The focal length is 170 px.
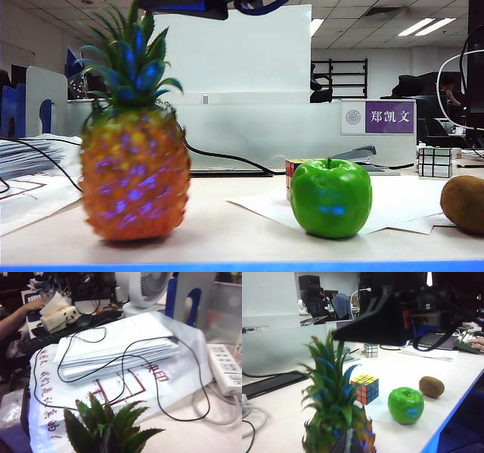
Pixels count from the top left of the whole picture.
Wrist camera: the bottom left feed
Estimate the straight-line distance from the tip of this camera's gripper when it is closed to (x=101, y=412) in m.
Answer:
0.023

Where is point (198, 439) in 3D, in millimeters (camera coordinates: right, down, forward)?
(139, 144, 320)

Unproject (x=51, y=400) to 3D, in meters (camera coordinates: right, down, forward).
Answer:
(-0.160, 0.087, 0.385)

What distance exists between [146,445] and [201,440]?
10.2 centimetres

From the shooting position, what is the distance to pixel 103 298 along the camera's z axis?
2.943 feet

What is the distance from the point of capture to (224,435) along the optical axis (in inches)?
12.67

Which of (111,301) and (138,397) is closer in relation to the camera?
(138,397)

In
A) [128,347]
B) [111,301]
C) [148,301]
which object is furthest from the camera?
[111,301]

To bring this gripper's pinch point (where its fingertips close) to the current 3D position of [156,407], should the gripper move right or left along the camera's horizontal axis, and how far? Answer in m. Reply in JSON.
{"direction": "right", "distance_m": 0.080}

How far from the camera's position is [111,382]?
421 mm

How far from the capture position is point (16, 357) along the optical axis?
1108mm

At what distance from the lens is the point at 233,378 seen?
0.380m

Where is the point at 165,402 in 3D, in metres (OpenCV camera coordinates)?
(0.091, 0.088, 0.373)

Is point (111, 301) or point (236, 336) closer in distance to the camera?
point (236, 336)

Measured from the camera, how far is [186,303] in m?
0.599

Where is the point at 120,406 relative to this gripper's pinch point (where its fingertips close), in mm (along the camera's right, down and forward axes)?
(2, 60, 274)

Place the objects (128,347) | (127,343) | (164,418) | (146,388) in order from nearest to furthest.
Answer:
(164,418), (146,388), (128,347), (127,343)

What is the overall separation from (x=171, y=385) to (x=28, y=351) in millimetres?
493

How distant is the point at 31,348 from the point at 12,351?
2.028ft

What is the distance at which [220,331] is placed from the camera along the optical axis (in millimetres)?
599

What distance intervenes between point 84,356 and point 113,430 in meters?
0.361

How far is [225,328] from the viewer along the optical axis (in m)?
0.576

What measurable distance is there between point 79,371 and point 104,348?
0.306 ft

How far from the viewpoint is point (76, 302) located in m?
0.876

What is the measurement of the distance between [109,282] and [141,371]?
0.806 metres

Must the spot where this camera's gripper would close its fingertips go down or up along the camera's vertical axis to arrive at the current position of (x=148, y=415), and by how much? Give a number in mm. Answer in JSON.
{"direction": "down", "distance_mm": 75}

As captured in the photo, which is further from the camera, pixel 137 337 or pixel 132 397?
pixel 137 337
